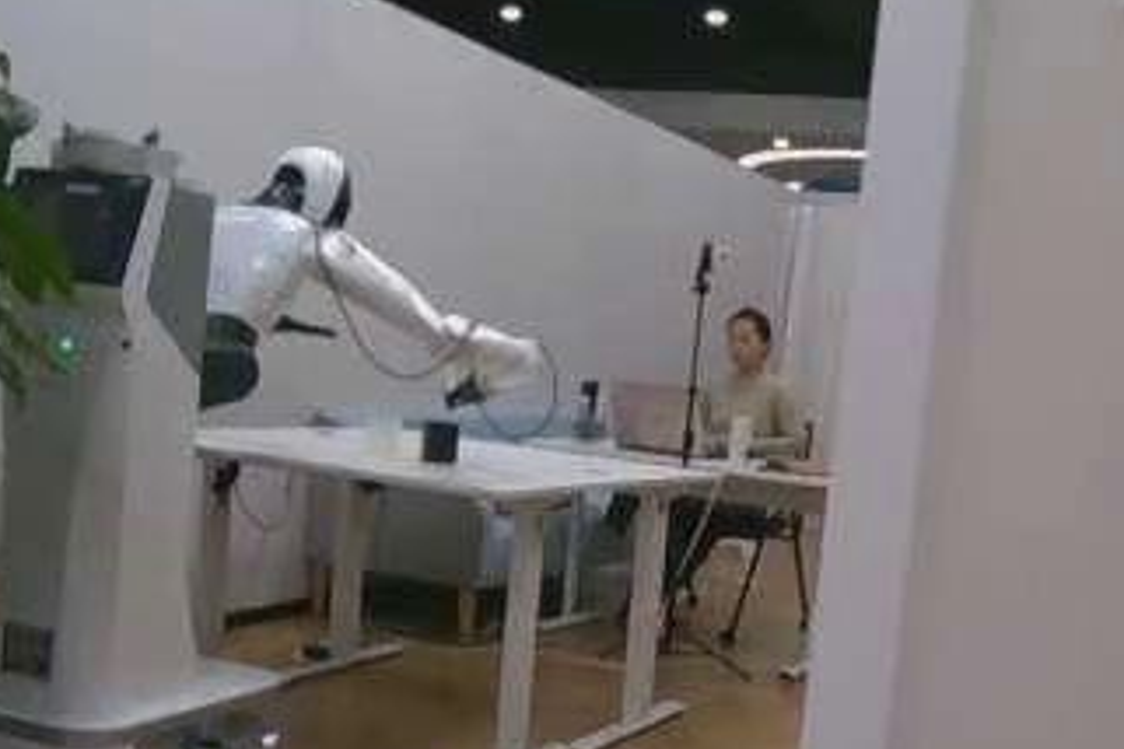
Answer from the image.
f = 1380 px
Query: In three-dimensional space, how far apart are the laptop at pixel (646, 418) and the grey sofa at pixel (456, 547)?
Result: About 0.775 metres, straight-line.
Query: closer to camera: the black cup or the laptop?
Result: That would be the black cup.
